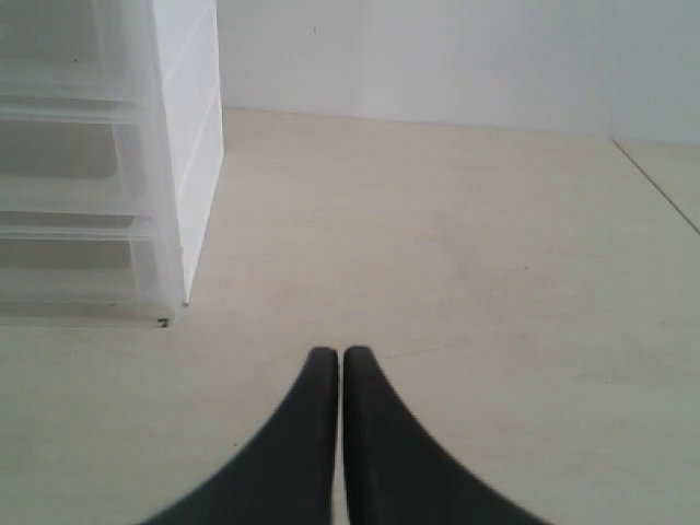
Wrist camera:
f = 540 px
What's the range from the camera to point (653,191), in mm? approx. 562 millimeters
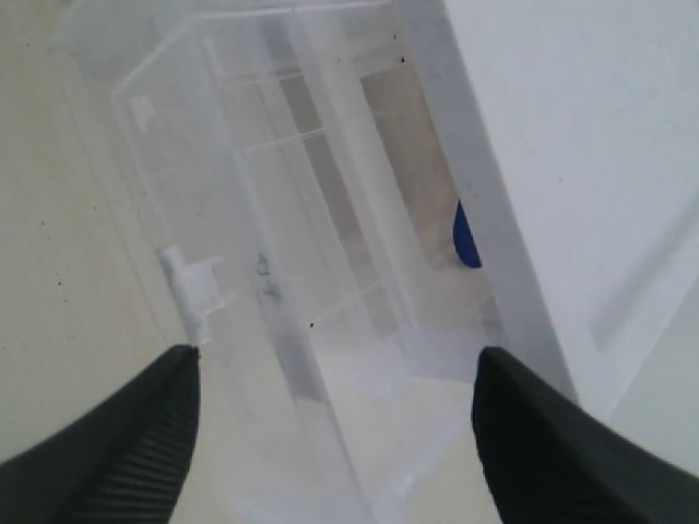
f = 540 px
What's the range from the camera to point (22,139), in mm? approx. 285 millimeters
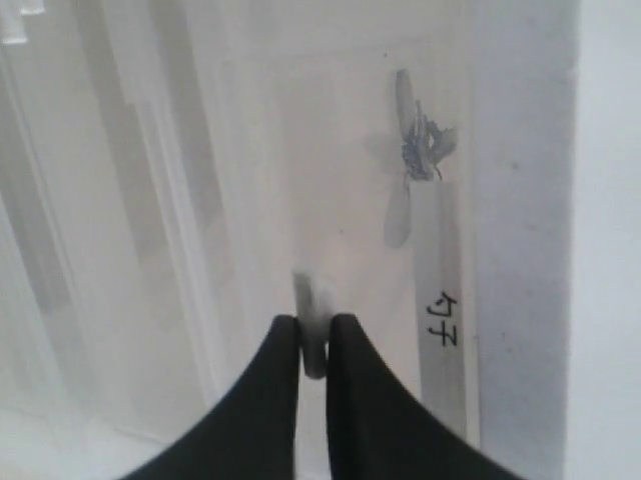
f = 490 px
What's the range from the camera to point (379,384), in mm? approx. 86 millimeters
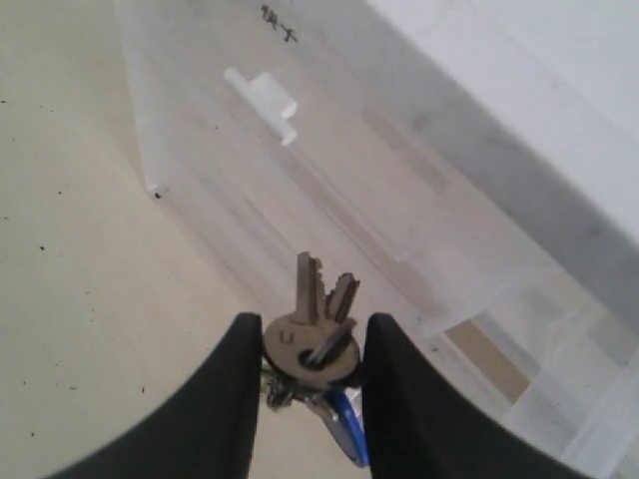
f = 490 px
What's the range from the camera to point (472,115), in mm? approx. 97 millimeters
